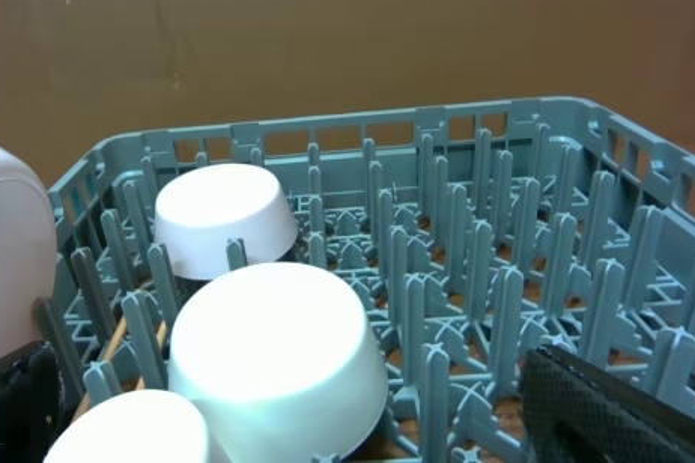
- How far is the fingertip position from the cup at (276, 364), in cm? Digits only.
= 12.6
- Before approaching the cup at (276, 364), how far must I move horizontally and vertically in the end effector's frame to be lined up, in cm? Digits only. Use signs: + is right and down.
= (-0.7, 8.7)
